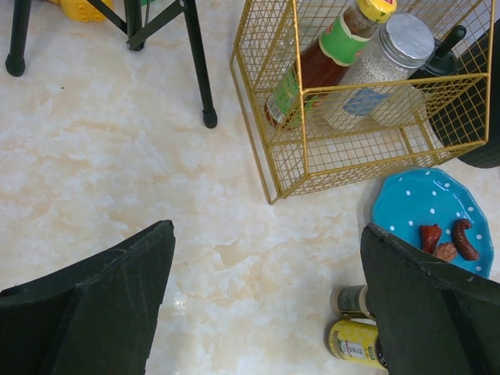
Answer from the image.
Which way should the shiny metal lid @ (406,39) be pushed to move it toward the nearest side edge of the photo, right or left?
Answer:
right
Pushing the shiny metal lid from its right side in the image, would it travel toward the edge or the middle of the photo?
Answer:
the middle
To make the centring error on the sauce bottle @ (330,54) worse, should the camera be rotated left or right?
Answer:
left
